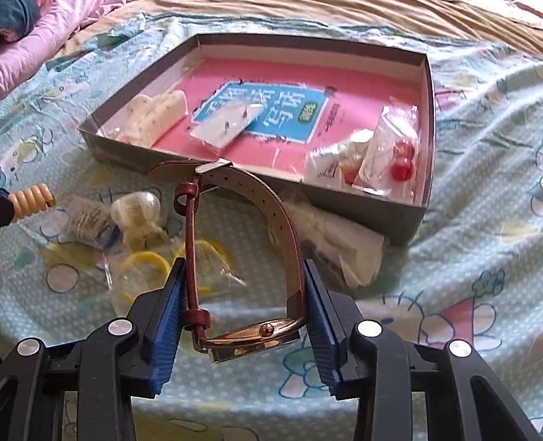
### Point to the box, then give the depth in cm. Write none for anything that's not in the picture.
(350, 207), 18.6 centimetres

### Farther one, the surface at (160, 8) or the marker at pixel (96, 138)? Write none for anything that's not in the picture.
none

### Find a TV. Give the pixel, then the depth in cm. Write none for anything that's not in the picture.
none

